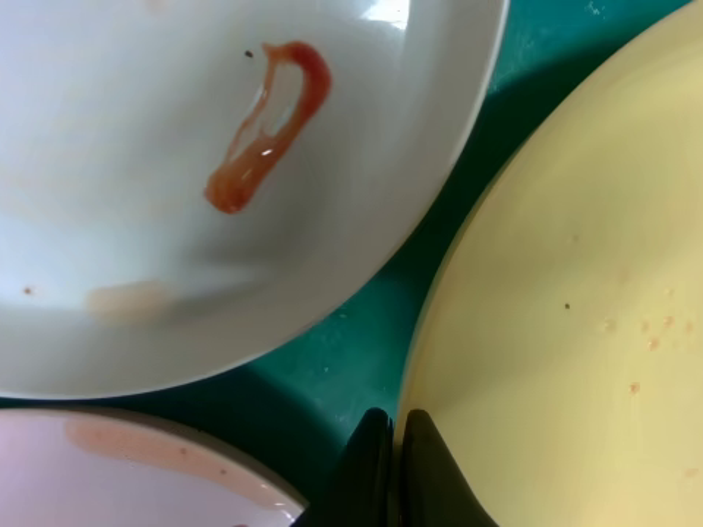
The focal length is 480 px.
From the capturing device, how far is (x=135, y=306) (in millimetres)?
127

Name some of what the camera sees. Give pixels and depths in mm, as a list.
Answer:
- yellow-green plate (659, 293): 100 mm
- smeared white plate (145, 191): 119 mm

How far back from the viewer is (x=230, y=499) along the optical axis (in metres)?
0.141

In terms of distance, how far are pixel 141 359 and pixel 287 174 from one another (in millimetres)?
57

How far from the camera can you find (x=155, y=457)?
5.40 inches

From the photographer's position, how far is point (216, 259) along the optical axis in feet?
0.402

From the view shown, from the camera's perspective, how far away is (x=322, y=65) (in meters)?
0.107

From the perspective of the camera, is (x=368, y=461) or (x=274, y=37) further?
(x=274, y=37)

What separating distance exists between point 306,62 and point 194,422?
0.332ft

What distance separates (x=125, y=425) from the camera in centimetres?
13.2

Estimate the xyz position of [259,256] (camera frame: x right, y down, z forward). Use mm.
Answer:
(-22, -2, 121)

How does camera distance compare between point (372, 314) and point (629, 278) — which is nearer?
point (629, 278)

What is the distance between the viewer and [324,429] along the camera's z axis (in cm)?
13.9

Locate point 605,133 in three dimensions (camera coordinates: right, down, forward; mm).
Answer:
(52, -27, 93)

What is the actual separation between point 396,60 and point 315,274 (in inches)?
2.03

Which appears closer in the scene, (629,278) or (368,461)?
(368,461)

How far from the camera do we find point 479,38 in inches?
3.59

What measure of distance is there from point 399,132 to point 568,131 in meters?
0.036
